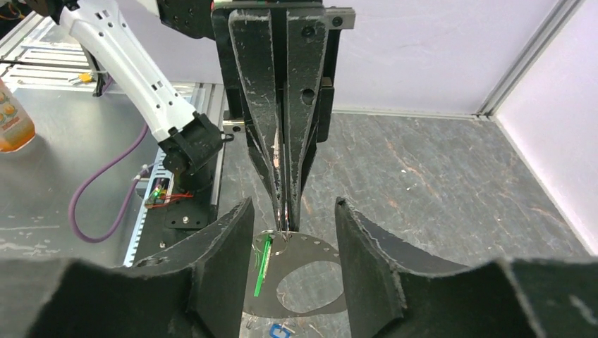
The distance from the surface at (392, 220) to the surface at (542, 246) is 29.4 centimeters.
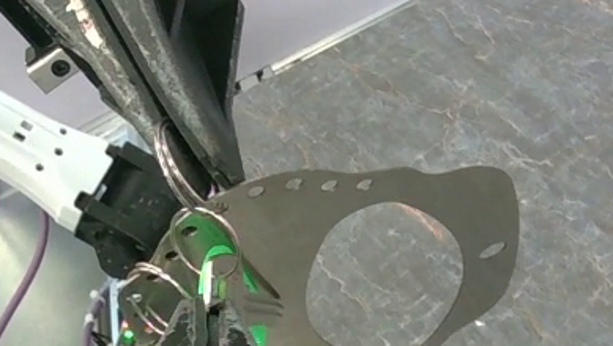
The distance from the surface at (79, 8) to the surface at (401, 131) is 49.2 centimeters.
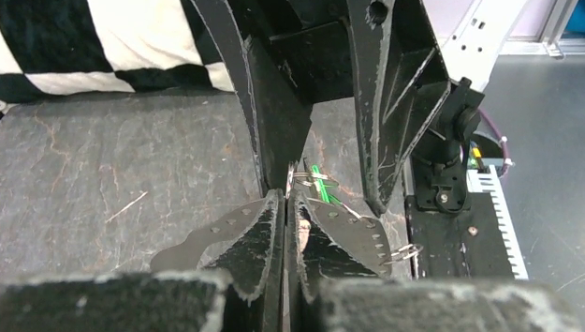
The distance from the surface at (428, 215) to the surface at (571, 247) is 16.9 centimeters.
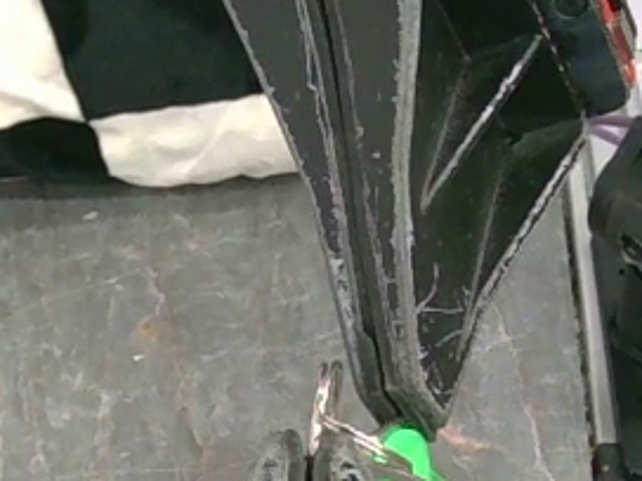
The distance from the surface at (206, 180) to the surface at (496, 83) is 53.2 centimeters.
